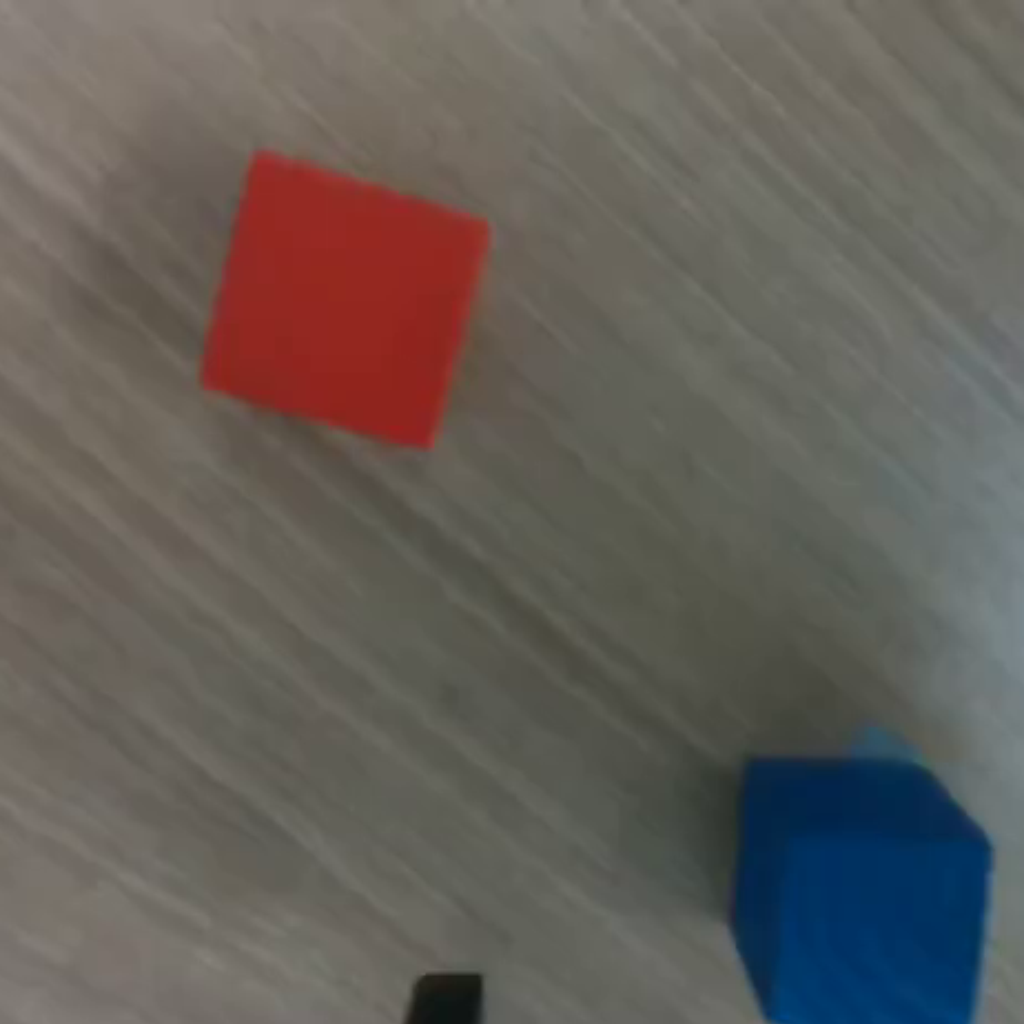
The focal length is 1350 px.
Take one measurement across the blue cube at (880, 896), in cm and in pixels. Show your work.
Real span ≈ 3.3 cm
Edges: (736, 887), (986, 904)
Span in the image = √((986 − 736)² + (904 − 887)²) = 251 px
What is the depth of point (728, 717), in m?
0.182
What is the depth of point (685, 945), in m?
0.188
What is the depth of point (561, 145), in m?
0.166
